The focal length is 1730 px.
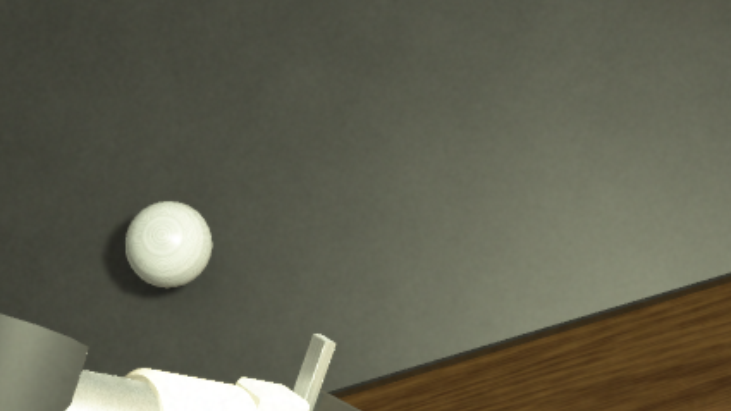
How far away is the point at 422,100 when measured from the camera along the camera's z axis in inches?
46.50

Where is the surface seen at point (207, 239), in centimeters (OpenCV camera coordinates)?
(-10.3, 2.2, 112.4)

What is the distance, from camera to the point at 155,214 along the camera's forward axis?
43.93 inches

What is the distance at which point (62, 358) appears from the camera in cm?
65.1

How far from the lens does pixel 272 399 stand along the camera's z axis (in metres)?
0.723

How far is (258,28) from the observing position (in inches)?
47.21

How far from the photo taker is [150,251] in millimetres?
1108

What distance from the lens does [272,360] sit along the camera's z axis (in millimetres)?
1142

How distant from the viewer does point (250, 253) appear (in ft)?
3.806

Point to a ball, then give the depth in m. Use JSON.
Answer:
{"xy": [167, 245], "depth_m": 1.106}

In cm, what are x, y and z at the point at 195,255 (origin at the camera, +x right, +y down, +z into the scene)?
(-11.0, 3.2, 111.5)
